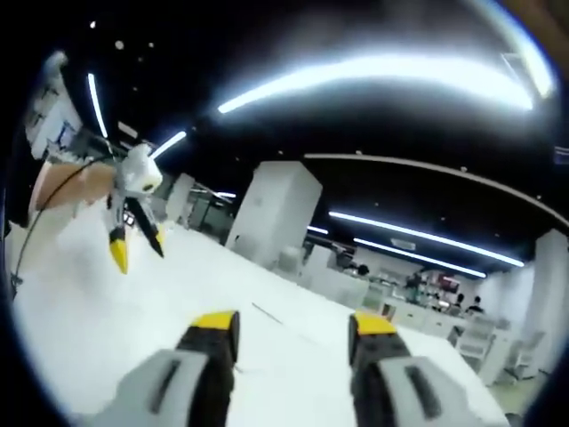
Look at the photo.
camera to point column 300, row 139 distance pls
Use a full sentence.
In camera coordinates, point column 300, row 139 has a depth of 9.4ft.
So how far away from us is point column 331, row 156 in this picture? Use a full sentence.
As far as I can tell, point column 331, row 156 is 9.8ft from the camera.
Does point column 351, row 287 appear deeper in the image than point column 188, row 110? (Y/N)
N.
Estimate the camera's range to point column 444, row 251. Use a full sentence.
Relative to the camera, point column 444, row 251 sits at a depth of 11.8ft.
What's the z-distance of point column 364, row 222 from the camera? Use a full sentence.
Point column 364, row 222 is at a depth of 15.4ft.
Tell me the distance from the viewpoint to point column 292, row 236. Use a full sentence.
Measured from the camera, point column 292, row 236 is 12.3ft away.
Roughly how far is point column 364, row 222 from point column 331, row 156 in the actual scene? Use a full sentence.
The vector from point column 364, row 222 to point column 331, row 156 has a length of 7.8ft.
